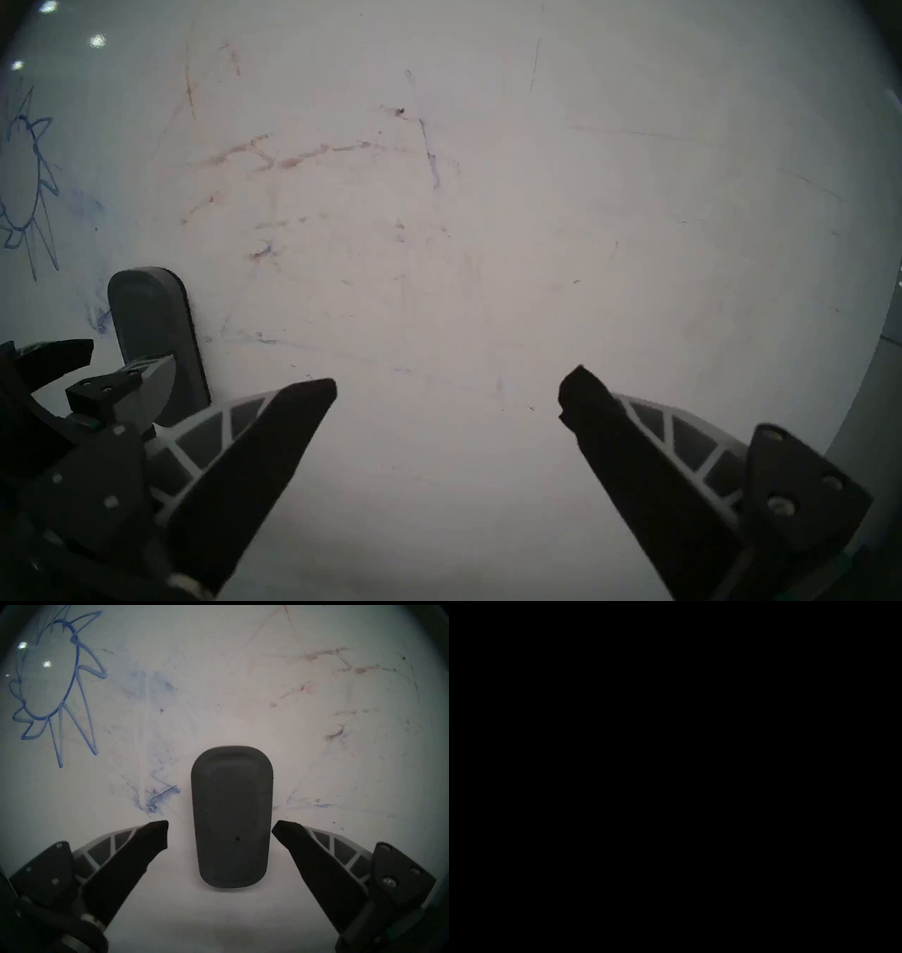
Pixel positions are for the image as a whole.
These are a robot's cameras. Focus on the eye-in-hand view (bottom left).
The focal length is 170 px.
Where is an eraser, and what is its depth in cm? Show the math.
Pixel: (232, 818)
Edge pixels: (193, 819), (271, 815)
Size in pixels = √((271 − 193)² + (819 − 815)²) = 78 px
True size ≈ 5.9 cm
Distance from the camera = focal length × true size ÷ size in pixels = 170 × 5.9 ÷ 78 = 12.9 cm
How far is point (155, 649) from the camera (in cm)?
11.4
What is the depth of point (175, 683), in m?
0.121
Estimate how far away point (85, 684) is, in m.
0.118
